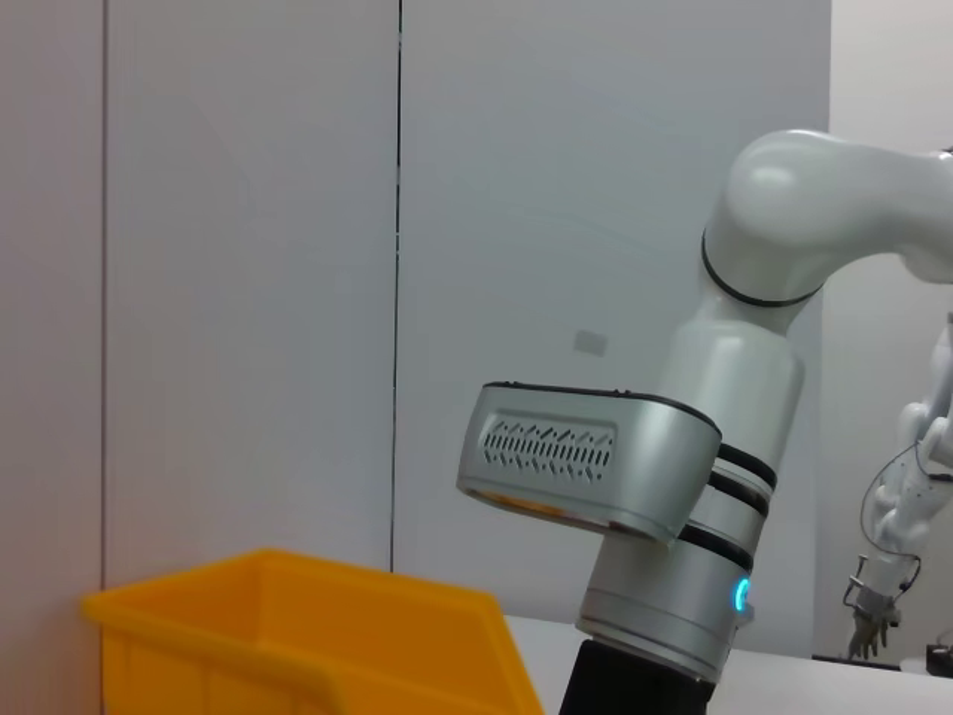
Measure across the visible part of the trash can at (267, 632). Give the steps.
True span ≈ 22.4 cm
Edges: (100, 632), (510, 632)
Span in pixels = 510 - 100 = 410 px
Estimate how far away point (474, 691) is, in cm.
51.6
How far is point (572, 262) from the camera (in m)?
0.857
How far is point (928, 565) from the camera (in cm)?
221.3
